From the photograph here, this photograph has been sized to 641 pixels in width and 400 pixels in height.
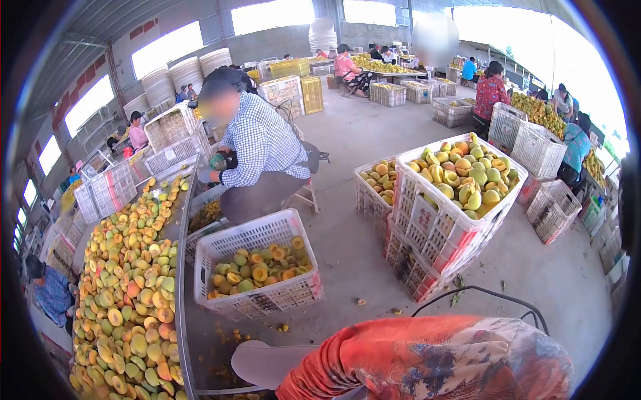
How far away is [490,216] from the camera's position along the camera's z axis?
16.65 inches

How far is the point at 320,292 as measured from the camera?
0.878 meters

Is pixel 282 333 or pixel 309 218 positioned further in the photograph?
pixel 309 218

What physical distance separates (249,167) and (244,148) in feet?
0.284

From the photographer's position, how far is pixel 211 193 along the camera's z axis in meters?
1.230

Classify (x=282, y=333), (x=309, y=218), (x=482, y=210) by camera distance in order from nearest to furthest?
(x=482, y=210)
(x=282, y=333)
(x=309, y=218)

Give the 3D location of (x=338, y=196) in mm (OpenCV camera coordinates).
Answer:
(107, -63, 1438)

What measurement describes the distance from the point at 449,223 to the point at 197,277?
0.954 metres

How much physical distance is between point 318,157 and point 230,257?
72.9 centimetres

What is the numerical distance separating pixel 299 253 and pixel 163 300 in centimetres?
67.1

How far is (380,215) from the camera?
0.951 metres

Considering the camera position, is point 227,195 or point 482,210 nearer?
point 482,210

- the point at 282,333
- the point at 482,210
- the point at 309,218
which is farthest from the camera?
the point at 309,218

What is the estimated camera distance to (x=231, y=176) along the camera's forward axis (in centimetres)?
85.5

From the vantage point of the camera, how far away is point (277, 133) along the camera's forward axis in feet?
2.914

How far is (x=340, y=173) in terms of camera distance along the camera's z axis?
5.323 ft

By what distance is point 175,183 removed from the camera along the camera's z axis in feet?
3.343

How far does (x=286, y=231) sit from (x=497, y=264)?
46.55 inches

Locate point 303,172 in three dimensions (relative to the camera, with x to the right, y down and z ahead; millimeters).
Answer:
(-103, -172, 1055)

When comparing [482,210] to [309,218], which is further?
[309,218]

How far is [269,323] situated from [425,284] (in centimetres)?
66.8

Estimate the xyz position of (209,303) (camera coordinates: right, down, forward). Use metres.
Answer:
(-0.454, 0.393, 0.660)

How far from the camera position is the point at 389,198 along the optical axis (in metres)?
0.923
